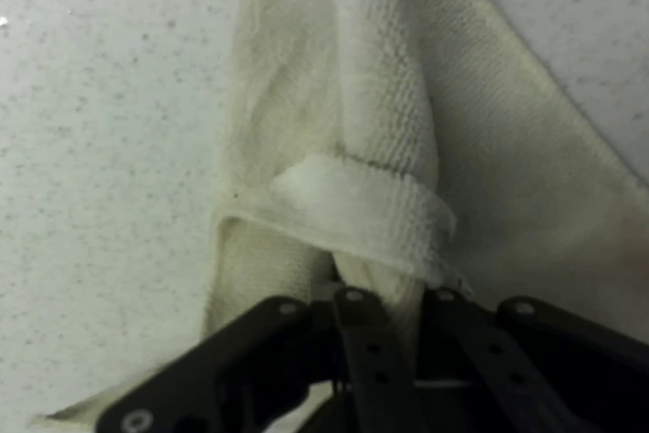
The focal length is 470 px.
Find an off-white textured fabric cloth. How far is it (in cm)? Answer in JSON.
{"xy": [407, 130], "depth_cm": 14.0}
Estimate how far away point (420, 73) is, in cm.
14.4
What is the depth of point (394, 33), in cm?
14.1
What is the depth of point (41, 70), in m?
0.17
